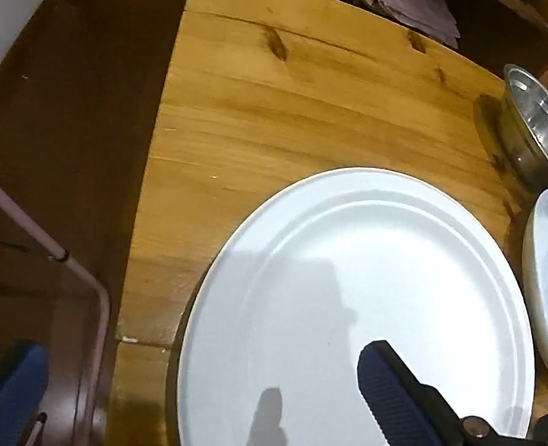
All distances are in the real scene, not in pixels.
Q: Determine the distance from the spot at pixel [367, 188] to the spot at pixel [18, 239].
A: Around 840 mm.
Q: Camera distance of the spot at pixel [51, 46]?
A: Depth: 992 mm.
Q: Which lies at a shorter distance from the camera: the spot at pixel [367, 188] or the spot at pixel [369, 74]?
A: The spot at pixel [367, 188], it seems.
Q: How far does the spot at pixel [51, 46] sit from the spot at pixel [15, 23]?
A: That's roughly 165 mm.
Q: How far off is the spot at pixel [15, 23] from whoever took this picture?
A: Looks like 837 mm.
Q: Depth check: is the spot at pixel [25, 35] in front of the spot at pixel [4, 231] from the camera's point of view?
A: No.
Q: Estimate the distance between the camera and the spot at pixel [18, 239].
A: 744 mm.
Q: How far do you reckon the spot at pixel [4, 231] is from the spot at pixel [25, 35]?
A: Somewhere around 663 mm.
